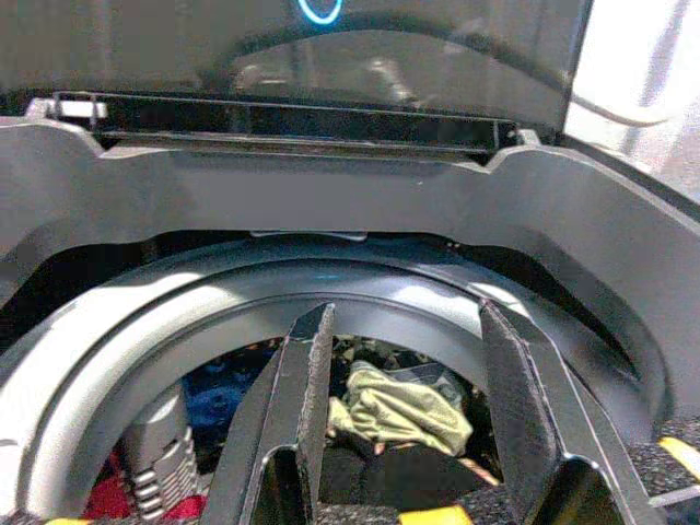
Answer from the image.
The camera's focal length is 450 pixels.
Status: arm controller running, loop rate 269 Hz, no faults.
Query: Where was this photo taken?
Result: It was taken at the opening of a top-loading washing machine, looking down into it.
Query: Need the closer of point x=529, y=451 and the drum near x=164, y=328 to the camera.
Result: Going with point x=529, y=451.
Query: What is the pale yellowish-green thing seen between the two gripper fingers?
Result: It is a crumpled piece of cloth, probably a garment.
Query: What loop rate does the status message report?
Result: 269 Hz
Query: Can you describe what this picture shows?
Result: A two-fingered gripper is reaching toward clothes inside an open top-loading washing machine.
